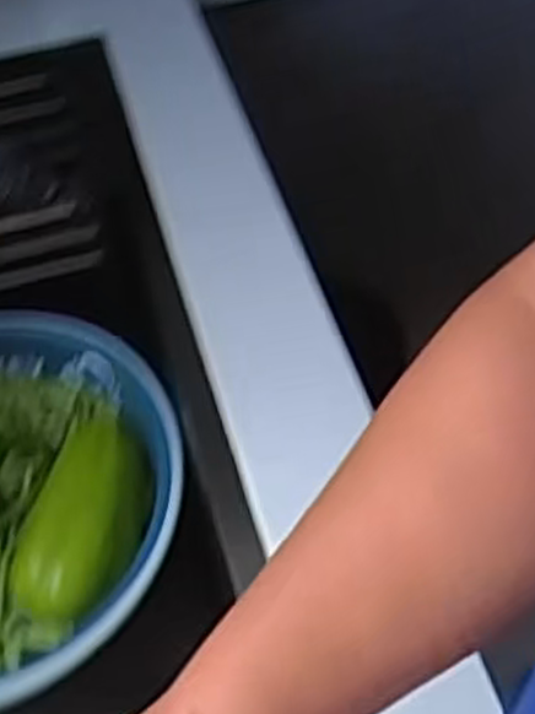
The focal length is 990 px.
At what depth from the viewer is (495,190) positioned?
130.9 centimetres

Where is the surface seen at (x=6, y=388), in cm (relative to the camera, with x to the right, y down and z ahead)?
(-22.7, 2.6, 85.9)

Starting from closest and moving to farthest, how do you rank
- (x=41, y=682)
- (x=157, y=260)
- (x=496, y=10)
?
1. (x=41, y=682)
2. (x=157, y=260)
3. (x=496, y=10)

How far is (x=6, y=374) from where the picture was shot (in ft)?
2.815

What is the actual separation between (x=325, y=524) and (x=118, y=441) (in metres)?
0.438

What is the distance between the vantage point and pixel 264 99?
116.1cm

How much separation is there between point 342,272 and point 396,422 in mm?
977

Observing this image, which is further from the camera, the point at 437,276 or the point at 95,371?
the point at 437,276

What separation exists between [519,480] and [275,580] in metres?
0.095

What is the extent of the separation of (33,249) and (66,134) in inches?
6.84

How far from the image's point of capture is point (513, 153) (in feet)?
4.193

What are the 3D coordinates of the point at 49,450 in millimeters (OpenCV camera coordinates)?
(-177, 75, 811)

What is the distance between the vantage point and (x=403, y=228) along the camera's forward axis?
1323mm

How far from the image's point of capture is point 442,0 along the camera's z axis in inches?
43.19

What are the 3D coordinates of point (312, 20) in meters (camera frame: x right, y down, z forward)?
(0.052, -0.382, 1.085)

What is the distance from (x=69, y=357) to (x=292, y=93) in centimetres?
48.9

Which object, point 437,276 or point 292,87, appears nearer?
point 292,87

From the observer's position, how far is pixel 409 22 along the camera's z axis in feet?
3.653

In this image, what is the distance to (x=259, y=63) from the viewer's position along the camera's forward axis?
112.1cm

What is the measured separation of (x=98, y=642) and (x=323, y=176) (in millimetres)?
737

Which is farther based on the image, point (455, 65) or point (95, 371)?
point (455, 65)

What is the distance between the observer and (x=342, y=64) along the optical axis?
112.9cm

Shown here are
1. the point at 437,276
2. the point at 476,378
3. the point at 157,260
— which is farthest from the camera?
the point at 437,276
